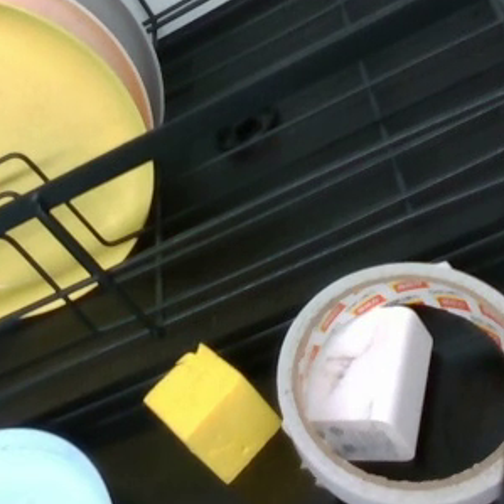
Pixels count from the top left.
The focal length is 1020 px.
the tape roll seen at column 393, row 285 or the rack farther away	the rack
the yellow cube grasp width	49 mm
